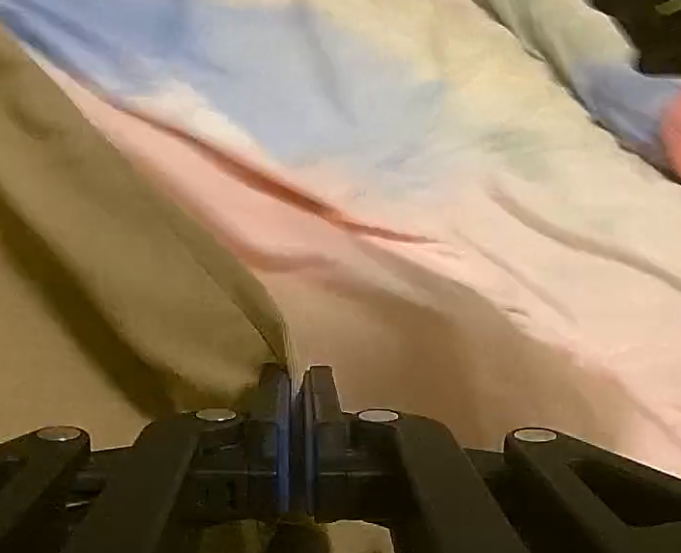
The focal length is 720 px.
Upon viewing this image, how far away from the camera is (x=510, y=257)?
0.399 m

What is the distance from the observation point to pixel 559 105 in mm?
714

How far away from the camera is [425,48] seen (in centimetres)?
63.7

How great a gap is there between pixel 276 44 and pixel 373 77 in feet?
0.260

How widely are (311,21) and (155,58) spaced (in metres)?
0.187

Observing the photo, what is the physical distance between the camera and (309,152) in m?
0.408

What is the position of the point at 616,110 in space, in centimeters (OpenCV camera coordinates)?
(32.4, -18.6, 77.9)

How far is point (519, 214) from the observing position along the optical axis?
45.1 cm

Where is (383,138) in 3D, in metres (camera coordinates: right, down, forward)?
(0.028, -0.090, 0.464)

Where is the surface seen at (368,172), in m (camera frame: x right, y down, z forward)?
(0.016, -0.060, 0.417)

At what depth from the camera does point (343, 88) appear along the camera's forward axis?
1.641 feet

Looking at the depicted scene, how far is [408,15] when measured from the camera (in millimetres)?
701

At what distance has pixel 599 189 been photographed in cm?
54.7

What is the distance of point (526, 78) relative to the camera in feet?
2.394
